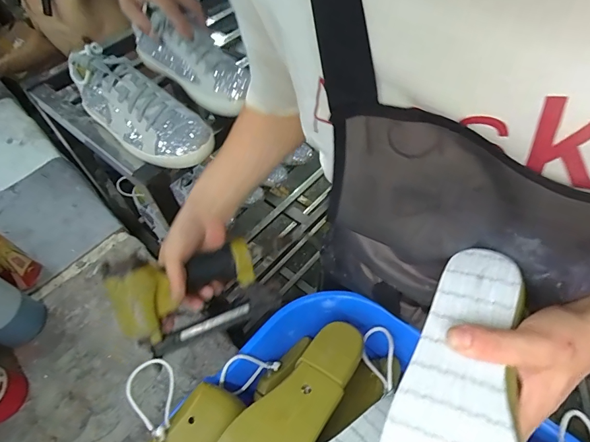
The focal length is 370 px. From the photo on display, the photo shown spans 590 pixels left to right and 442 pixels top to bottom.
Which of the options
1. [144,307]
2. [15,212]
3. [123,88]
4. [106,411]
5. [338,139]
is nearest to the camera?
[338,139]

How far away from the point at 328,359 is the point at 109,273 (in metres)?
0.268

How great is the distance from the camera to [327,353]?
0.446 metres

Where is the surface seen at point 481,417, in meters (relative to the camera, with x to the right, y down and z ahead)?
(0.117, 0.123, 0.230)

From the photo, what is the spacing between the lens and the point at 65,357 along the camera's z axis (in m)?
0.650

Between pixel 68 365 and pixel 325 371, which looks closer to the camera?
pixel 325 371

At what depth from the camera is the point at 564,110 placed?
6.91 inches

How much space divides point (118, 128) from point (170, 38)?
0.140 metres

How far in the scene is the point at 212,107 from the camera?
1.630 feet

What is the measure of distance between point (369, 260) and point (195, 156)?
0.247 metres

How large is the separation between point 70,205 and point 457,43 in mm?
883

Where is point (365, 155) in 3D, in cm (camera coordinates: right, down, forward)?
(4.8, -4.4, 24.8)

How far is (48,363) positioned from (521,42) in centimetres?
79.3

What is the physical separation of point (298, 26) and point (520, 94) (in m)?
0.128

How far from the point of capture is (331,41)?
0.211 metres

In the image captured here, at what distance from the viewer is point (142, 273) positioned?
16.24 inches

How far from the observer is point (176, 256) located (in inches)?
16.64

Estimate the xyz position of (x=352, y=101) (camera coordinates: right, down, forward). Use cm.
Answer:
(3.5, -7.2, 22.3)

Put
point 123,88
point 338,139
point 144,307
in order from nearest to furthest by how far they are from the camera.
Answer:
point 338,139 → point 144,307 → point 123,88

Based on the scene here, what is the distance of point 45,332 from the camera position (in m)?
0.677

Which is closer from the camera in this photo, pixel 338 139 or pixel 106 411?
pixel 338 139

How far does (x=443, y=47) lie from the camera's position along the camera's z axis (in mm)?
184

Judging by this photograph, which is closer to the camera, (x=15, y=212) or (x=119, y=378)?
(x=119, y=378)
